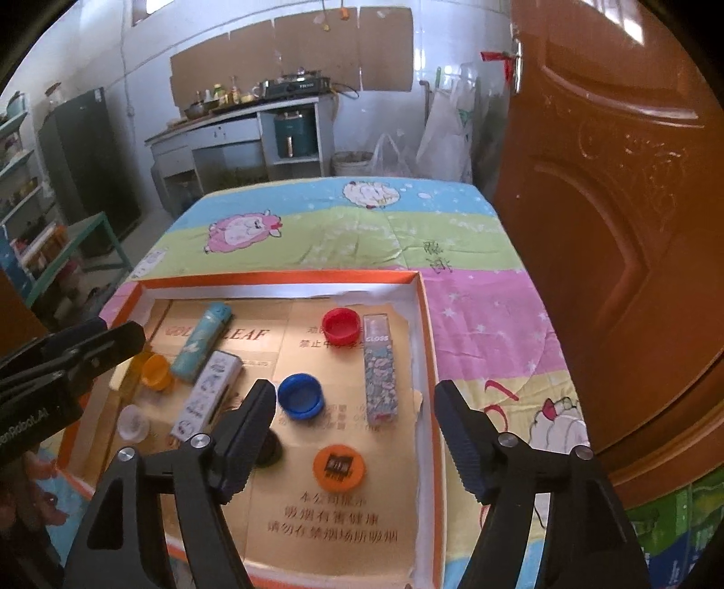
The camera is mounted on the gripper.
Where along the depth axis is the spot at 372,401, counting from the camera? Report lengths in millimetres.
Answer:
163 millimetres
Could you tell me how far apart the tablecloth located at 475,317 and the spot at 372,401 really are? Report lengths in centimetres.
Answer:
12.9 centimetres
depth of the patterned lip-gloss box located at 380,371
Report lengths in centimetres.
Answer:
17.5 centimetres
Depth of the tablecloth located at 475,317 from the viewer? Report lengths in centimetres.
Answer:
23.3 centimetres
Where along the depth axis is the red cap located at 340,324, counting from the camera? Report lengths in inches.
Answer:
8.8 inches
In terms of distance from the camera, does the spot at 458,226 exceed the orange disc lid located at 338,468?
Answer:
yes
